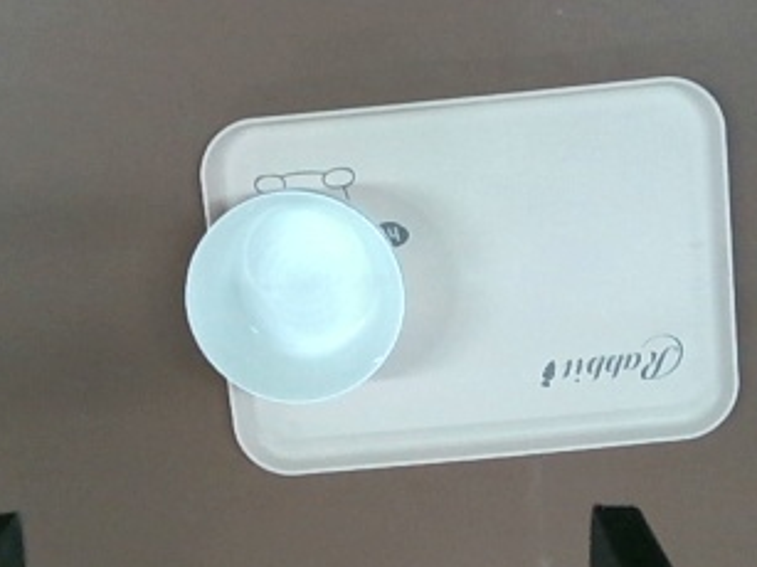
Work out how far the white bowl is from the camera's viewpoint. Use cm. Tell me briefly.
The camera depth at the white bowl is 56.1 cm.
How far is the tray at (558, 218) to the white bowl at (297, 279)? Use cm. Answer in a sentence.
From the tray at (558, 218) to the white bowl at (297, 279) it is 15.8 cm.
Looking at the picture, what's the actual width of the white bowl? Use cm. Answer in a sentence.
The real-world width of the white bowl is close to 11.9 cm.
